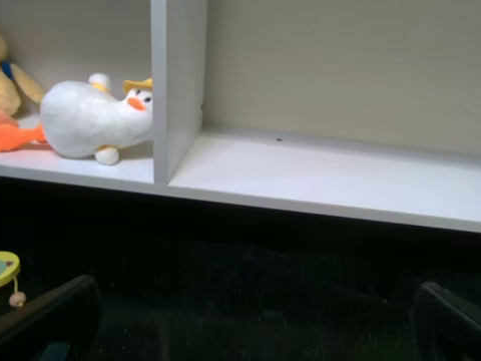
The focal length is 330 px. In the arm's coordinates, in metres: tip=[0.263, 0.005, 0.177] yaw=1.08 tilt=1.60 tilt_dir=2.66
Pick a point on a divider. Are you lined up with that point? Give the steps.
Divider: at (176, 90)
Where the gripper would land if lowered vertically: below the picture
Error right in the picture: about -0.081 m
Error up in the picture: about 0.236 m
Picture right, in the arm's axes = (cos(yaw), sin(yaw)) = (cos(1.08), sin(1.08)) = (0.471, 0.882)
Picture up, in the arm's axes = (-sin(yaw), cos(yaw)) = (-0.882, 0.471)
Move = error right * picture right + error up * picture up = -0.081 * (0.471, 0.882) + 0.236 * (-0.882, 0.471) = (-0.246, 0.040) m
Goal = tip + move = (0.263, 0.005) + (-0.246, 0.040) = (0.017, 0.045) m
Length of the move = sqrt((-0.246)^2 + 0.040^2) = 0.249 m
Lined up (within 0.02 m)? 0.249 >= 0.02, so no
